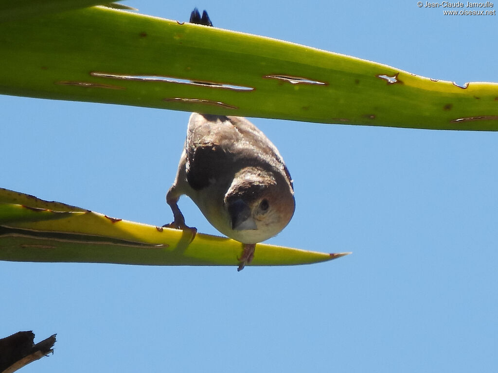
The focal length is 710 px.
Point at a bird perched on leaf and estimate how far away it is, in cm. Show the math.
Pixel: (232, 178)
Endpoints: (192, 13), (260, 242)
Size in the image = √((260 − 192)² + (242 − 13)²) = 239 px
Physical size ≈ 8.5 cm
Depth = focal length × physical size / size in the image = 710 × 8.5 / 239 = 25.3 cm
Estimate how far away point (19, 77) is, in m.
0.133
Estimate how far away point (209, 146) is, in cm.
26.5
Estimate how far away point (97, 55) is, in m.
0.134
